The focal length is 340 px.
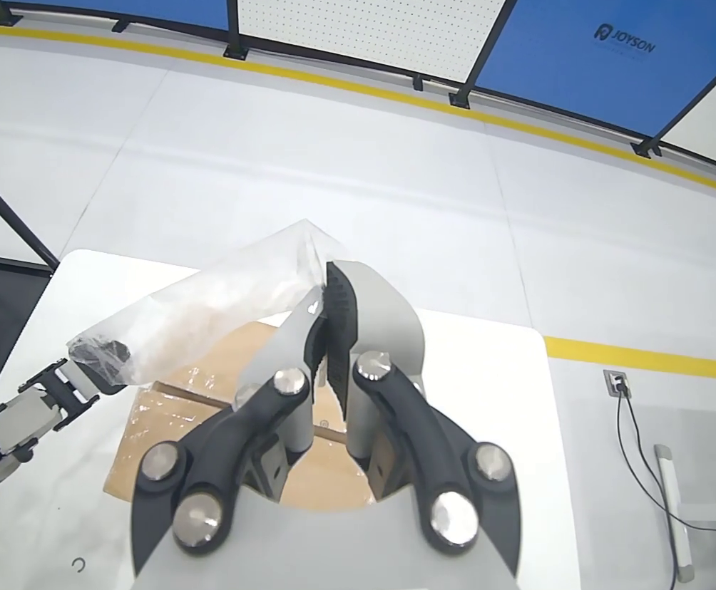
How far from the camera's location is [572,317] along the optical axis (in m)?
1.60

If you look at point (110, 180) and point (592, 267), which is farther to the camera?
point (592, 267)

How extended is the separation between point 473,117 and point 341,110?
899 mm

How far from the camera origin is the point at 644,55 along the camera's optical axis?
193.8 centimetres

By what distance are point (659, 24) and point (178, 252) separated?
2830mm

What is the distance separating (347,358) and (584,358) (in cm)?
172.9

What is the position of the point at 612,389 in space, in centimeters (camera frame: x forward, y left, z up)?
(145.9, -104.4, -40.6)

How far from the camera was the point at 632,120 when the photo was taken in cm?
231.9

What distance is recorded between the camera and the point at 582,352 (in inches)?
59.72

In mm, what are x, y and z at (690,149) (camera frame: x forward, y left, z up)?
(2475, -2494, 1072)

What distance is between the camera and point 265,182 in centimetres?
156.4

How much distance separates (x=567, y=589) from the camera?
54.8cm

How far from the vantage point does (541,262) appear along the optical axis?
1719 millimetres

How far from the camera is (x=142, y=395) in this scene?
367mm

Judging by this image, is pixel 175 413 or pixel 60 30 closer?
pixel 175 413

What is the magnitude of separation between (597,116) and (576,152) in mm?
362

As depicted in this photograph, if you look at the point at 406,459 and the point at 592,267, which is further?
the point at 592,267
